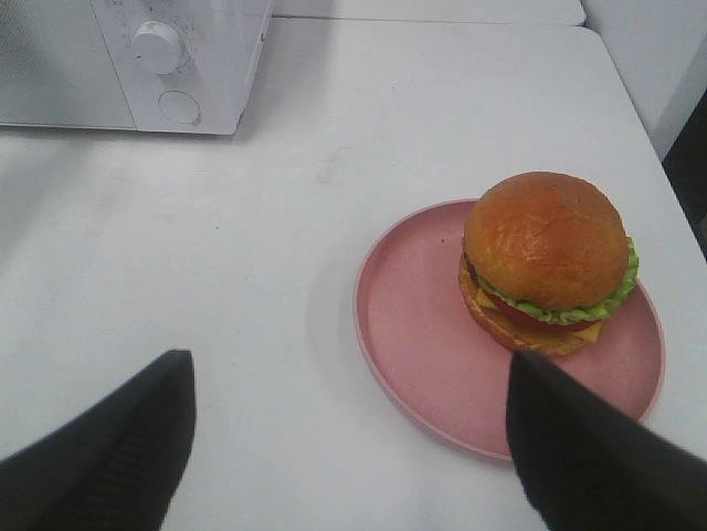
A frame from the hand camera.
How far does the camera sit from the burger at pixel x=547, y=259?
334 mm

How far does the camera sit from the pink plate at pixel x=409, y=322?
403 mm

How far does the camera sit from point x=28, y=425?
354 mm

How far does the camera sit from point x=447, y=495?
330 mm

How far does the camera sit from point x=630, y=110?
578 mm

